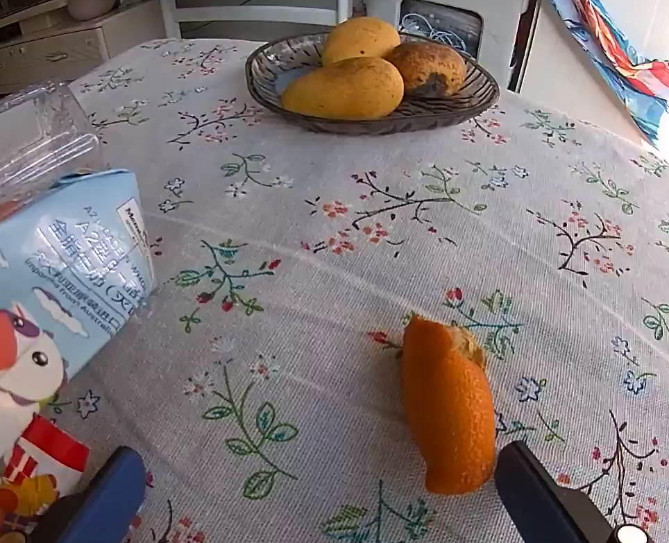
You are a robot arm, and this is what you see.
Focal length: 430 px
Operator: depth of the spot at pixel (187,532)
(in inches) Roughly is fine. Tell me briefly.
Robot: From the lens, the spot at pixel (187,532) is about 4 inches away.
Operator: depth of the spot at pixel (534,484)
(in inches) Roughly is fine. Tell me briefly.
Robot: From the lens, the spot at pixel (534,484) is about 3 inches away.
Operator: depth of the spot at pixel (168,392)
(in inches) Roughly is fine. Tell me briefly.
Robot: From the lens, the spot at pixel (168,392) is about 5 inches away.
